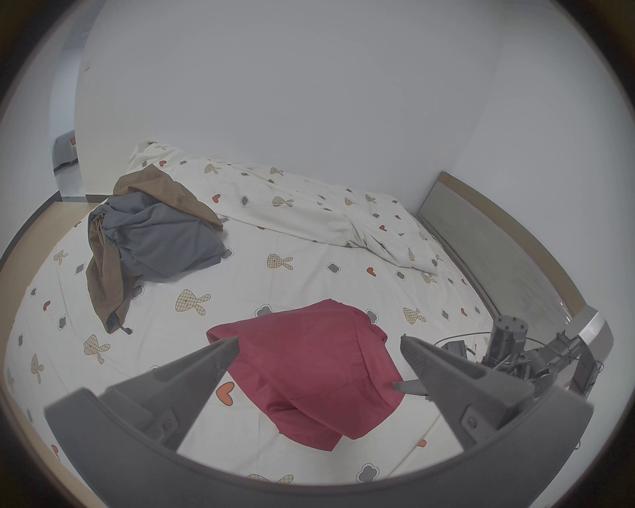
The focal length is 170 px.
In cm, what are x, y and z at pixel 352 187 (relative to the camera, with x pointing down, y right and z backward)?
(-45.0, 22.9, -108.5)

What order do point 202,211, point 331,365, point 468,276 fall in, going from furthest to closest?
point 468,276 → point 202,211 → point 331,365

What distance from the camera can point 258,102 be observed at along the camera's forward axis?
69.0cm

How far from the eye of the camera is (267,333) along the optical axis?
23.9 cm

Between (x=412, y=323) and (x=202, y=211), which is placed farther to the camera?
(x=412, y=323)

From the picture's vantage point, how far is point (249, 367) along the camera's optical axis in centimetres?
21.6

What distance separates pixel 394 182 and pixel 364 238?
2.369 feet

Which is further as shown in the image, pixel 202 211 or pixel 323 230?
pixel 323 230

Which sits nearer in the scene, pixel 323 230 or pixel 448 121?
pixel 323 230

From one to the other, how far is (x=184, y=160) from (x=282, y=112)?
56.6 centimetres

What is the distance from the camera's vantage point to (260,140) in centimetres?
82.7

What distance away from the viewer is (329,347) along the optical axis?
245 mm

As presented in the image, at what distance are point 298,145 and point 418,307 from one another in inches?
38.95

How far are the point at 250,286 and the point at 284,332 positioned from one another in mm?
214

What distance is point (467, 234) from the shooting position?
83.1cm

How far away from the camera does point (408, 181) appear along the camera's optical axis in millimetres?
1099

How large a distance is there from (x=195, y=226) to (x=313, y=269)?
13.83 inches

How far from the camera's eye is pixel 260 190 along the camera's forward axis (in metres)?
0.672

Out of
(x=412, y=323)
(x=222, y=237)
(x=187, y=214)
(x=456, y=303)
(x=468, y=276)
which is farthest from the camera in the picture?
(x=468, y=276)

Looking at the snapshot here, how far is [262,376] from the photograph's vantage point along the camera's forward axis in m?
0.204

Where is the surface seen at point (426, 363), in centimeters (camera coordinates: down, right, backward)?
(5.0, 5.0, -6.3)

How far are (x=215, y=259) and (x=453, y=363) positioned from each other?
515mm
